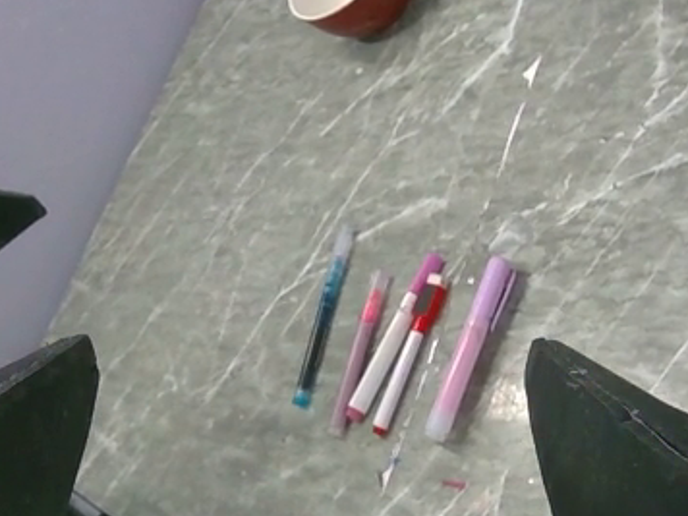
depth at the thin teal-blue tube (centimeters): 56.2
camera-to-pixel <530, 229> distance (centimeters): 48.5
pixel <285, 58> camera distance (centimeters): 75.2
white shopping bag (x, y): Not in frame.
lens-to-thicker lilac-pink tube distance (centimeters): 45.4
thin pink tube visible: Yes.
